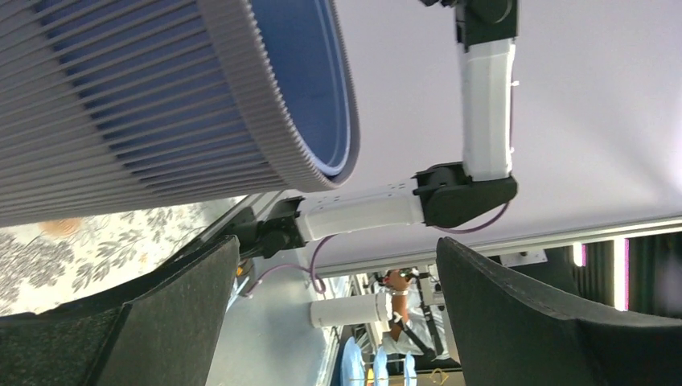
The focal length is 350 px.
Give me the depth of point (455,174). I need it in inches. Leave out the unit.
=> 20.3
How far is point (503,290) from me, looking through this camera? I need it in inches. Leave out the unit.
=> 3.5
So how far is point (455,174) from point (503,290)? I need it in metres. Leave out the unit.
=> 0.451
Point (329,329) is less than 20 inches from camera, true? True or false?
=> False
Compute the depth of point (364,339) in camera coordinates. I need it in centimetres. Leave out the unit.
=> 137.8
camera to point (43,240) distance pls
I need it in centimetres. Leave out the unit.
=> 32.0
